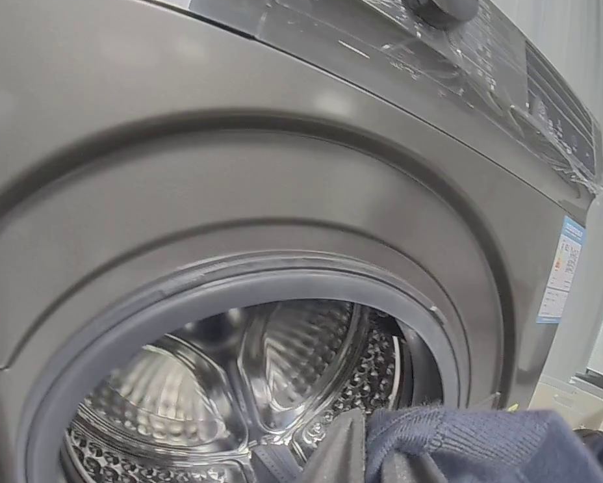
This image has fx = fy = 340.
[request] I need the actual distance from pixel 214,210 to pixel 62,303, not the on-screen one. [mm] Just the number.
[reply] 82
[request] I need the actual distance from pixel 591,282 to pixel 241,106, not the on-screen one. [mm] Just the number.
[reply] 2097
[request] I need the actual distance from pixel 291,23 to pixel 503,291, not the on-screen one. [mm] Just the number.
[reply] 248
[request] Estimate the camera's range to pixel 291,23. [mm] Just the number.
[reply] 138
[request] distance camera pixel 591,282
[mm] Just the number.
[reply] 1433
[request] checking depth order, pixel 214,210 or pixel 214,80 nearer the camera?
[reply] pixel 214,80
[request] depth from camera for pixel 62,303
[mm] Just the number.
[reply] 138
